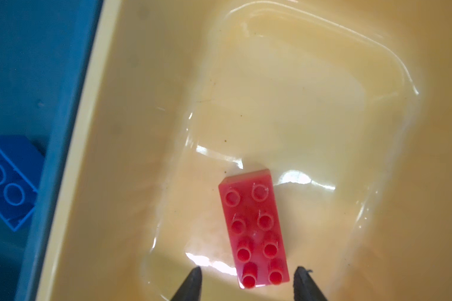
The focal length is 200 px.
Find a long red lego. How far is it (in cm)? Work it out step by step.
Position in the image: (254, 228)
Edge pixels: (228, 235), (280, 225)
Apparent span = √((280 − 228)² + (235 − 225)²) = 53 px
Real span ≈ 3.1 cm
Distance = focal length × real span ÷ apparent span = 200 × 3.1 ÷ 53 = 11.7 cm
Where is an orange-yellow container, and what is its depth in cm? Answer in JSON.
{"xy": [408, 208], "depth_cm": 11.0}
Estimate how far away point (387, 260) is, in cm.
11.2
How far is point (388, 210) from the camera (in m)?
0.122
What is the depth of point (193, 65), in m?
0.123
